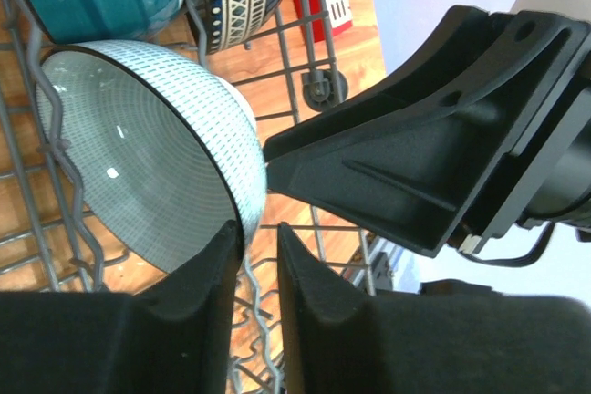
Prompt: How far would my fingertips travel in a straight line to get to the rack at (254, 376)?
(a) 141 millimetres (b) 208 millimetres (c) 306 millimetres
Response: b

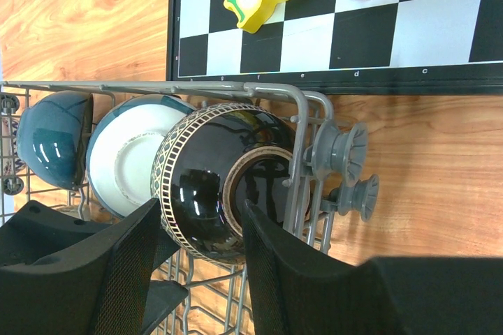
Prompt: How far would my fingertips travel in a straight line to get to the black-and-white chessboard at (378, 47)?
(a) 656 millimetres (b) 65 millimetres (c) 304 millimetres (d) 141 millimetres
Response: d

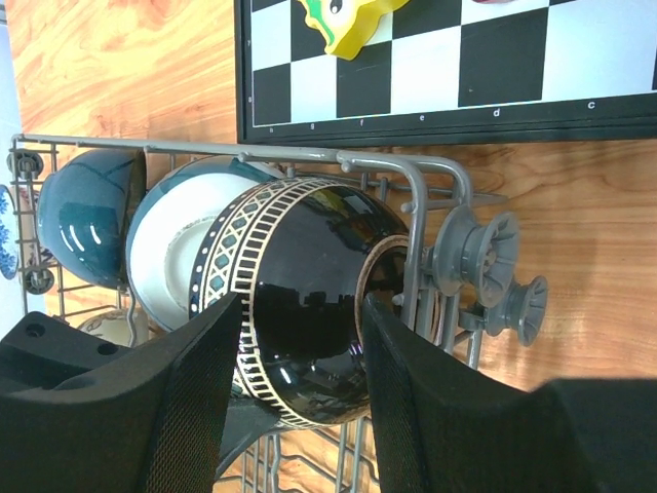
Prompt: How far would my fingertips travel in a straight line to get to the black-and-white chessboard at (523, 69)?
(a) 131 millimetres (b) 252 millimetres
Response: a

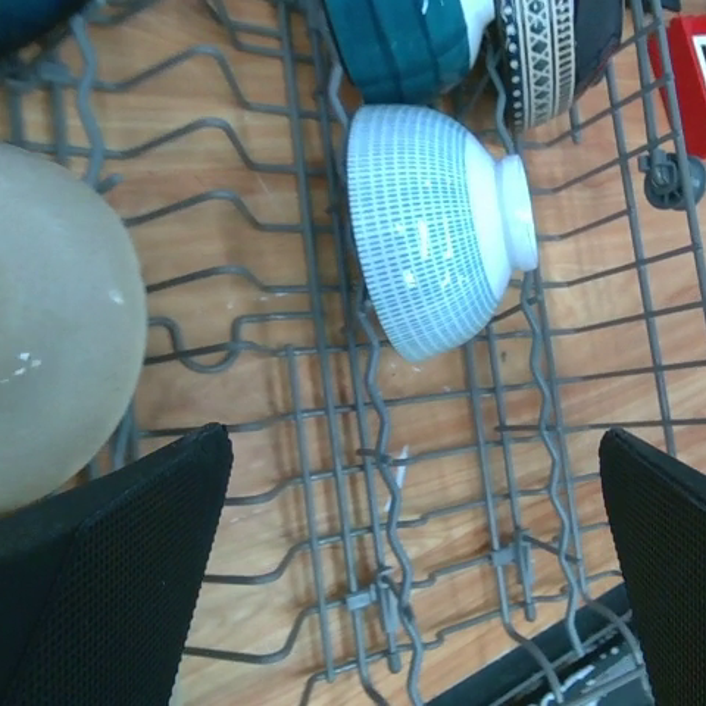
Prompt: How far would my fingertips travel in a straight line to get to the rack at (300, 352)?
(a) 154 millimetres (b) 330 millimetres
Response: a

